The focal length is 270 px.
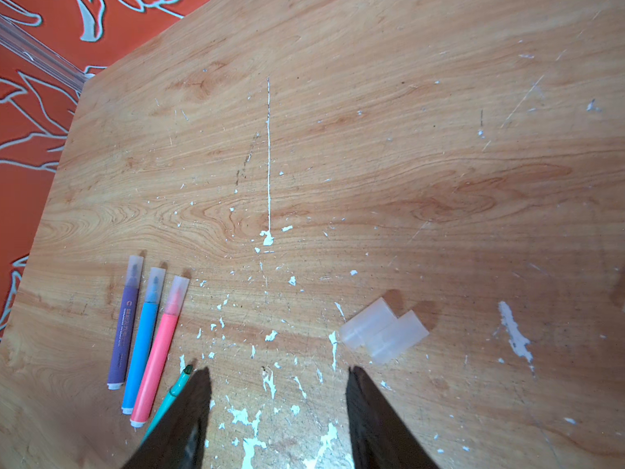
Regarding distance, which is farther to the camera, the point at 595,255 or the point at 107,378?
the point at 107,378

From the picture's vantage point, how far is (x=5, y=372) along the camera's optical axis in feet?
1.296

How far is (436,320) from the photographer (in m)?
0.179

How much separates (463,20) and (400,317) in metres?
0.213

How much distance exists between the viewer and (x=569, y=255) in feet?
0.533

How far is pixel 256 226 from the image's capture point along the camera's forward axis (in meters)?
0.254

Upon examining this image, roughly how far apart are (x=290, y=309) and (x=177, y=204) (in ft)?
0.639

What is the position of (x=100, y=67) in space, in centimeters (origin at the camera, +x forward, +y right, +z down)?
(55.7, -48.3, -35.7)

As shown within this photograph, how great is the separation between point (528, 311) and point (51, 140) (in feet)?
2.734

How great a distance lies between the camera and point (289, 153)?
25.8 cm

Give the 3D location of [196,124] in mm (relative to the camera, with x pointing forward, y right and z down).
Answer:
(335, -152, -134)

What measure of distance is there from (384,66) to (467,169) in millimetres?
112

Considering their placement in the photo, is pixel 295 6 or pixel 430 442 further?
pixel 295 6

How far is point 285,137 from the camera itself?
266mm

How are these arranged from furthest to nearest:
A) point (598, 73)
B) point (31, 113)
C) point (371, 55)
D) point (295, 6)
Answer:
1. point (31, 113)
2. point (295, 6)
3. point (371, 55)
4. point (598, 73)

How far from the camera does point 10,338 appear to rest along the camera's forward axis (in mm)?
416

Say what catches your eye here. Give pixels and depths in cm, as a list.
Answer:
- wooden table (404,115): 22.0 cm
- white paint flecks (248,416): 21.2 cm

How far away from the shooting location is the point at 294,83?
278 millimetres
